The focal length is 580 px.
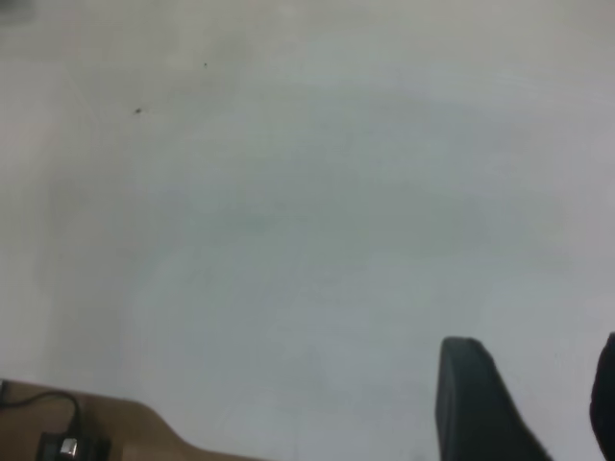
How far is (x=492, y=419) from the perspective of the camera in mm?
92

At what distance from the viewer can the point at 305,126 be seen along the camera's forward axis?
512mm

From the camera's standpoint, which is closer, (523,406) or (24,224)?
(523,406)

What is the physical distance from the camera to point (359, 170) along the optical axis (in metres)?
0.492

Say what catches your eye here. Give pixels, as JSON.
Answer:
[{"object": "cable", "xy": [68, 432]}]

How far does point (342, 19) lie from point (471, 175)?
19.7 cm

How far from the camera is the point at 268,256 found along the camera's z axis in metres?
0.468

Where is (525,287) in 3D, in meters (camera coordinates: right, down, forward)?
(0.168, 0.039, 0.443)

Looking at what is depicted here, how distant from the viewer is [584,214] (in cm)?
46.2

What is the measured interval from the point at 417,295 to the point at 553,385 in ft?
0.366

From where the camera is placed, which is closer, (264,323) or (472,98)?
(264,323)

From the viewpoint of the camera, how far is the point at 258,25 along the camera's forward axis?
55.8 centimetres

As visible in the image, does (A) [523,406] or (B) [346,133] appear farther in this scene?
(B) [346,133]

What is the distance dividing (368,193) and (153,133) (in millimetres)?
198

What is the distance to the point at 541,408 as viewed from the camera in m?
0.410

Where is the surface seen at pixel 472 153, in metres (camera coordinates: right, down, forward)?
(0.142, -0.069, 0.490)

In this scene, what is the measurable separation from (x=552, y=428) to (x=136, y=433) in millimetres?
291

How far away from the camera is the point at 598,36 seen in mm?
524
